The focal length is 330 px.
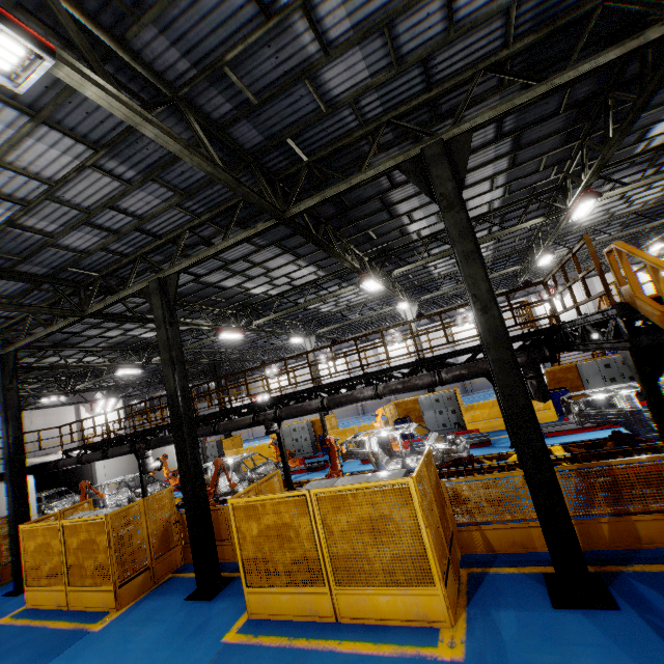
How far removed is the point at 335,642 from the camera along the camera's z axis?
17.7 ft

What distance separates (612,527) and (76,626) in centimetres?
1182

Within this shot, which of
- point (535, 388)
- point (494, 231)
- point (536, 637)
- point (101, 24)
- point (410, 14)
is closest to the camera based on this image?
point (101, 24)

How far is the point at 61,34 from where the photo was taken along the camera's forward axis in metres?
4.29

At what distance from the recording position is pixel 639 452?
9586mm

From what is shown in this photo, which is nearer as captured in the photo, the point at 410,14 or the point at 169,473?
the point at 410,14

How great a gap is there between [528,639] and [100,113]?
33.5ft

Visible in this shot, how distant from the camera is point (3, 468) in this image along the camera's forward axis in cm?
1598

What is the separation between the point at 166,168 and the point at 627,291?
8922 mm

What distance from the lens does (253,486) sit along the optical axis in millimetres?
7762

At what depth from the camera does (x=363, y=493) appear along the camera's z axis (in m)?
5.84

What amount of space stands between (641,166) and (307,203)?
44.4 feet

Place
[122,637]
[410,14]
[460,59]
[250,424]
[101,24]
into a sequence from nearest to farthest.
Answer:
1. [101,24]
2. [410,14]
3. [460,59]
4. [122,637]
5. [250,424]

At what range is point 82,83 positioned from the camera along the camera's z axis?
3.81 meters

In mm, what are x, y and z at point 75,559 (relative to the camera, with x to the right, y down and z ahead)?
(-6840, 6066, 8844)

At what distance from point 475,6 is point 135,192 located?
7.26 metres

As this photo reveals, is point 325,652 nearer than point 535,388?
Yes

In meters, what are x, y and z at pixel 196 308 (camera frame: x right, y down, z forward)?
(-6.20, -1.07, 15.20)

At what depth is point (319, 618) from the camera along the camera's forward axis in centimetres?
602

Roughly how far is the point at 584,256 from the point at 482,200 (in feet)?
58.7

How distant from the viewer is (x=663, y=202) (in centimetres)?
1691

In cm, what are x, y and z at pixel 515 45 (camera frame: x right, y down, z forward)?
(330, -517, 599)
